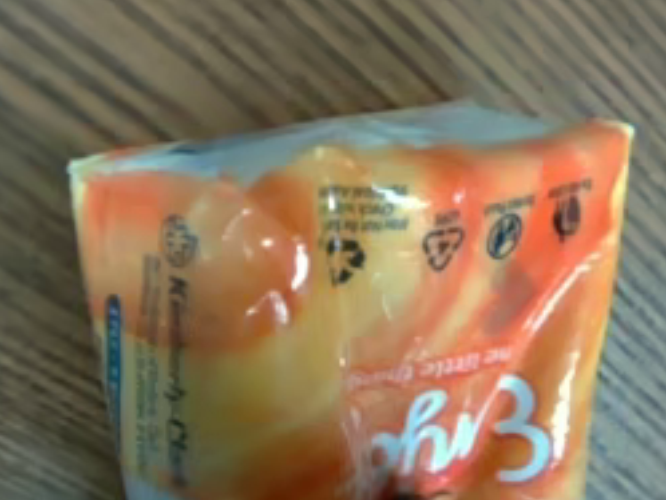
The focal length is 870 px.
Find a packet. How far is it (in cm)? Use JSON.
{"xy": [349, 268], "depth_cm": 7.3}
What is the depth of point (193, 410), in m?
0.072
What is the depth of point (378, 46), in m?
0.100
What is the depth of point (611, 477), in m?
0.129
